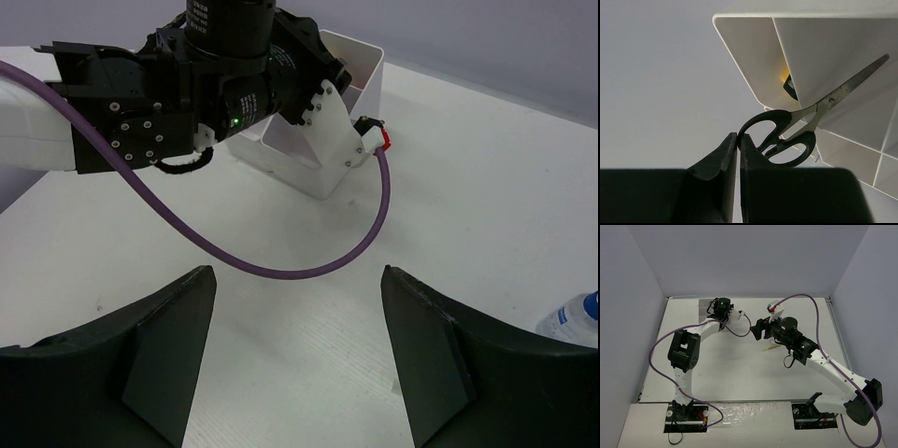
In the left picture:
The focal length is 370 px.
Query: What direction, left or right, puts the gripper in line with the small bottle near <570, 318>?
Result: right
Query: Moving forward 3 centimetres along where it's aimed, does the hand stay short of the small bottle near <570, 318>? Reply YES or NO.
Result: YES
